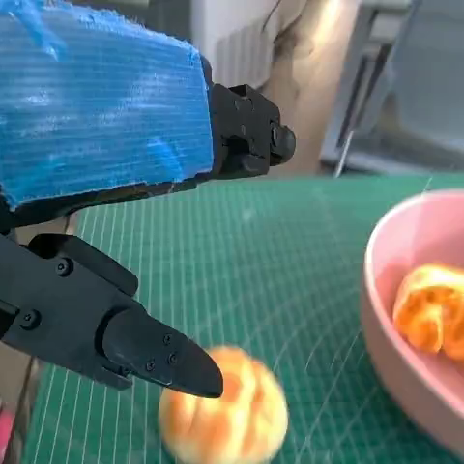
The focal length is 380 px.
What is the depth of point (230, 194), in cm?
42.2
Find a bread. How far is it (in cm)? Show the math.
Location: (239, 427)
Edge pixels: (159, 405), (286, 405)
Size in pixels = 286 - 159 = 127 px
True size ≈ 7.7 cm
Depth = focal length * true size / size in pixels = 380 * 7.7 / 127 = 23.0 cm
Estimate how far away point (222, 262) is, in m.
0.354
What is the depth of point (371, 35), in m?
1.012
